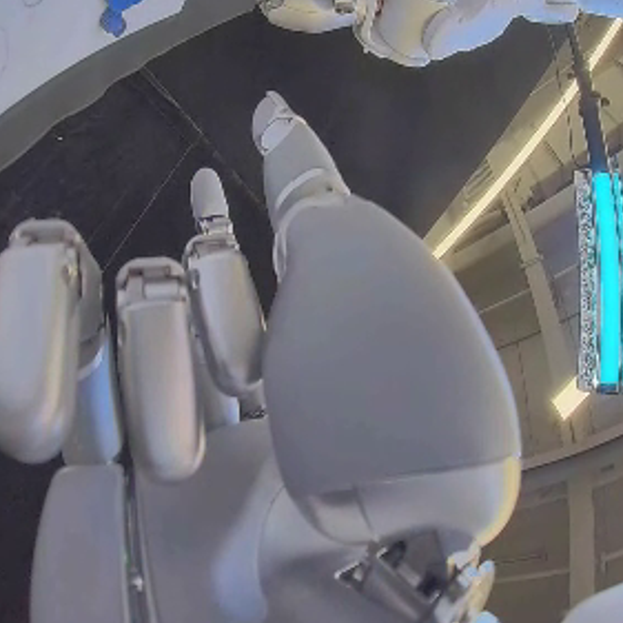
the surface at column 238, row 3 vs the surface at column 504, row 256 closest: The surface at column 238, row 3
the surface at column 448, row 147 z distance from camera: 1.15 meters
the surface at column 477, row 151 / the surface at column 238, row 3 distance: 1.17 meters
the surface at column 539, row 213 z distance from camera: 2.52 meters
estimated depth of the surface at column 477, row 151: 1.18 meters
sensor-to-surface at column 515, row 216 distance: 2.36 meters
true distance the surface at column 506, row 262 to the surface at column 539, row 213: 0.62 meters
